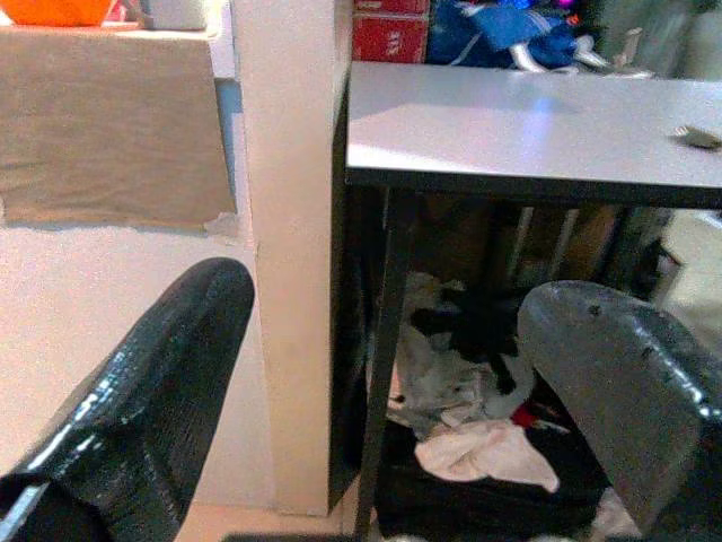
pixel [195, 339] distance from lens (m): 0.072
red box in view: Yes.
